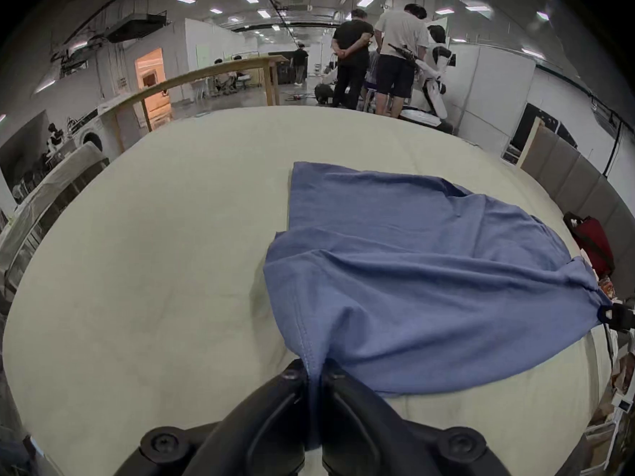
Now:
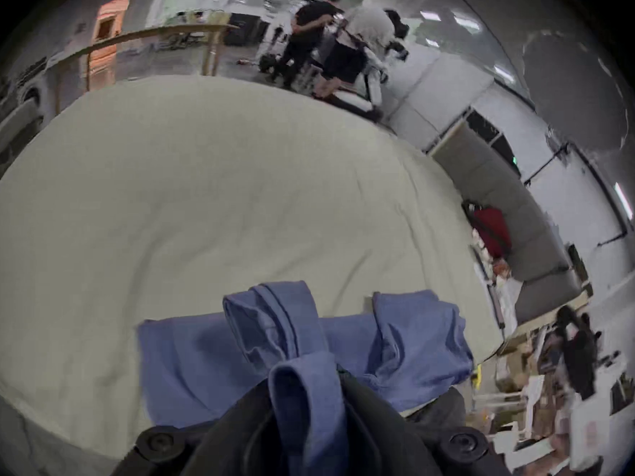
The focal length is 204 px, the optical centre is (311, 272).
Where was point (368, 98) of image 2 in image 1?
[434, 113]
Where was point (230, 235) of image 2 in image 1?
[441, 312]
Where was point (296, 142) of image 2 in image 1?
[432, 171]
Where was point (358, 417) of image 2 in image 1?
on the gripper
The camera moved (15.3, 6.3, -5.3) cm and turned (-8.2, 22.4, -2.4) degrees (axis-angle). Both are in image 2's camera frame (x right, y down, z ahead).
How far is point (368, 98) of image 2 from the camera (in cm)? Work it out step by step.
Same point in image 1: (434, 113)
Lens distortion: too large to triangulate
Depth by eye ≈ 182.4 cm
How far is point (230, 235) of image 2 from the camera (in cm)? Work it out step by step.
Same point in image 1: (441, 312)
Lens distortion: too large to triangulate
Depth by eye ≈ 25.2 cm
